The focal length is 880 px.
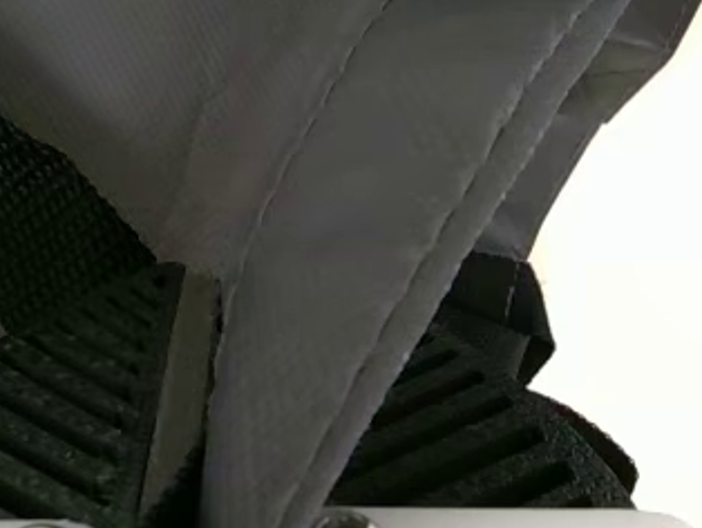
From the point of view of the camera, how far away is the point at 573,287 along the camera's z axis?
0.40 m

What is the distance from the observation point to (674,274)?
1.394 feet

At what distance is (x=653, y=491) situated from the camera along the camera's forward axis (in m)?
0.40

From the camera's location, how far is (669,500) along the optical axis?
0.40 metres

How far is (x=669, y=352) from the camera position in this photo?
1.357 feet
